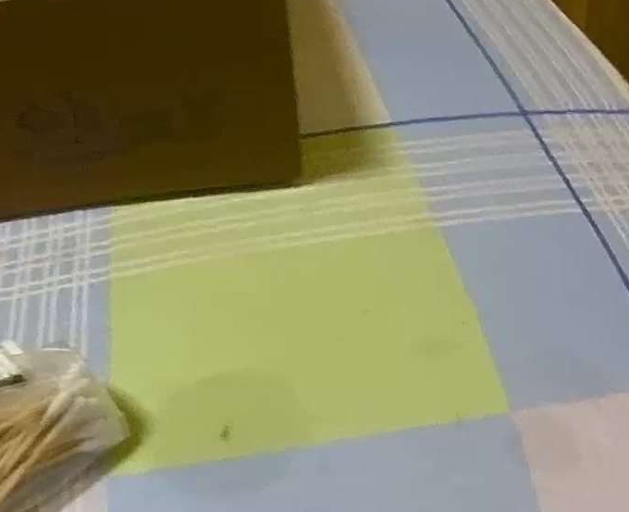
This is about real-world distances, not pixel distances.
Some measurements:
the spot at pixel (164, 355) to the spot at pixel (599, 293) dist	7 inches
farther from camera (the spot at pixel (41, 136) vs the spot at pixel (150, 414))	the spot at pixel (41, 136)
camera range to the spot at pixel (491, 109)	14 inches
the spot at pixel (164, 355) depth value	10 inches
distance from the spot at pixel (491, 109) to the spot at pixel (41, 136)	9 inches
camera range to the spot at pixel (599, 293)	11 inches
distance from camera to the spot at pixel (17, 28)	10 inches
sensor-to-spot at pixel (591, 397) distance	10 inches
